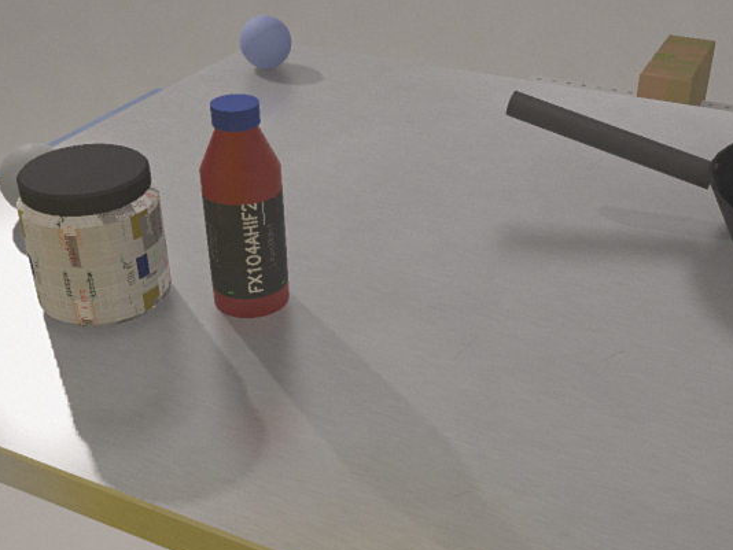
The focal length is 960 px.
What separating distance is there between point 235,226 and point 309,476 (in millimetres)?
176

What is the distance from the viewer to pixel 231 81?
3.399 feet

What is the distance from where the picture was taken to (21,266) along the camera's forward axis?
2.304 feet

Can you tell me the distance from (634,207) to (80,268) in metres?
0.43

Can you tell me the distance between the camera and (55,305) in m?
0.62

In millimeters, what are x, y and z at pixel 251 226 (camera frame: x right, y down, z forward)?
(-72, -30, 606)

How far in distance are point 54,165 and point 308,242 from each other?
195mm

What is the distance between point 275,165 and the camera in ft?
1.98

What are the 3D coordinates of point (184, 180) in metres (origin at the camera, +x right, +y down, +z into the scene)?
(-0.155, -0.081, 0.825)

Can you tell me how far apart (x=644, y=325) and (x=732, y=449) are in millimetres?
124

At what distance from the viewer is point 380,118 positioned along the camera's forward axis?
94.2 centimetres

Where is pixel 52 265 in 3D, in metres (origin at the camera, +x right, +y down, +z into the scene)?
(-0.197, -0.006, 0.607)

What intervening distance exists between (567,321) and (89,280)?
0.31 m

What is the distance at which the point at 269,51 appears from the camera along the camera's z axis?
1.04 m

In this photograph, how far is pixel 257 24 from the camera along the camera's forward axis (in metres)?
1.04

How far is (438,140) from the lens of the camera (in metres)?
0.89

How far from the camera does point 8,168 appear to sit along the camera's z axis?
0.74 m
